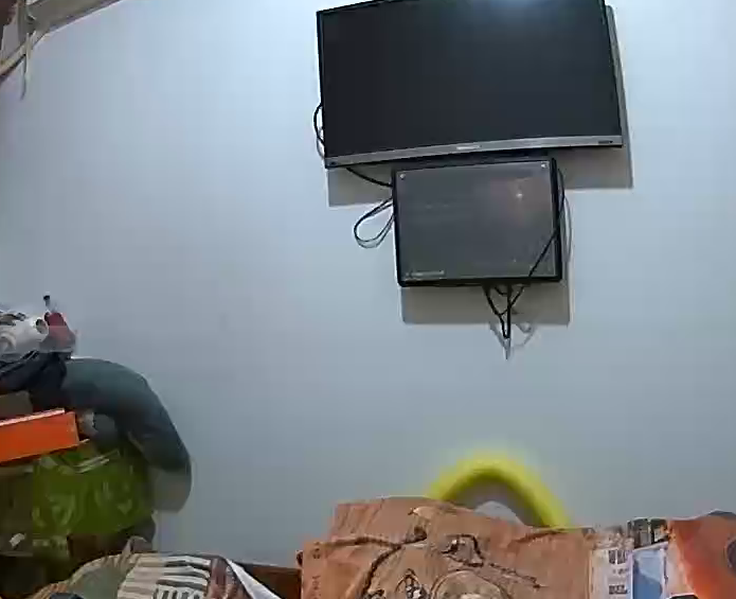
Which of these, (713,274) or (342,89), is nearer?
(713,274)

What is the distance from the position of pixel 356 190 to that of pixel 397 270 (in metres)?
0.259

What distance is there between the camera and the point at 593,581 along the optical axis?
2.734ft

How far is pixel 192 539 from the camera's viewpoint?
6.261 ft

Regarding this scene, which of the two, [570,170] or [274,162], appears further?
[274,162]

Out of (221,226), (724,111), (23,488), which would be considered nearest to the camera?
(724,111)

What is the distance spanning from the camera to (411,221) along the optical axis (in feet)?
5.177

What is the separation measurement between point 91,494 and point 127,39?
1.427 meters

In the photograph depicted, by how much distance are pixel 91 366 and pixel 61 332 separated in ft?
0.571

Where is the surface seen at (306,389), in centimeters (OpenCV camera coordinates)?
(-16.7, 24.3, 176.4)

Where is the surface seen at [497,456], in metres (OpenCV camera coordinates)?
(0.329, 0.392, 1.606)

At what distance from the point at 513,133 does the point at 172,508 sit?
58.49 inches

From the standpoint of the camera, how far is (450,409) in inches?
64.62

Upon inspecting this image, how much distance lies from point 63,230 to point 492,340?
143.6 centimetres

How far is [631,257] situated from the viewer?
1.485m

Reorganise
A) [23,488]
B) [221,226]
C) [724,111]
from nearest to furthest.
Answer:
[724,111], [23,488], [221,226]

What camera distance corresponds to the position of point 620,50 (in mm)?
1470

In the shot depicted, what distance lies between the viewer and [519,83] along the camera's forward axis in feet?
4.872

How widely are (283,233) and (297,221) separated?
52mm

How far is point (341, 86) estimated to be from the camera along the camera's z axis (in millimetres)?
1628

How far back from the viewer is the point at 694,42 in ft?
4.614

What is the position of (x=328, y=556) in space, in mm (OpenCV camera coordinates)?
(-52, 334, 812)

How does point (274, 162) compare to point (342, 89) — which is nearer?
point (342, 89)
